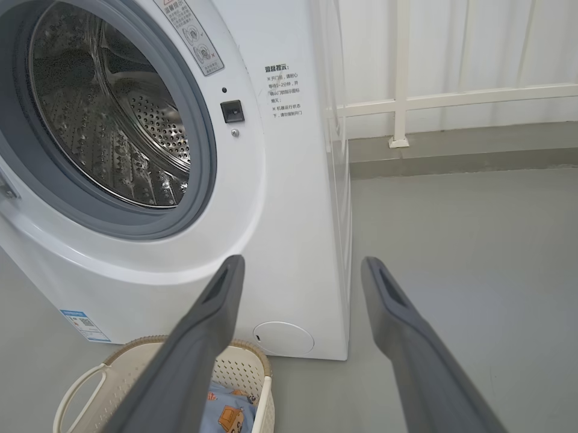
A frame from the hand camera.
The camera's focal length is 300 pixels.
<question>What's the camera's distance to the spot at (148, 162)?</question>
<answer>67.8 cm</answer>
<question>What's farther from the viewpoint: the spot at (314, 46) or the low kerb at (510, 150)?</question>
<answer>The low kerb at (510, 150)</answer>
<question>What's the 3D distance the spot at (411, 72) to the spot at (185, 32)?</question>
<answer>95.6 cm</answer>
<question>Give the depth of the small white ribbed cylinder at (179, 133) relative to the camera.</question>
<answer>Not in view</answer>
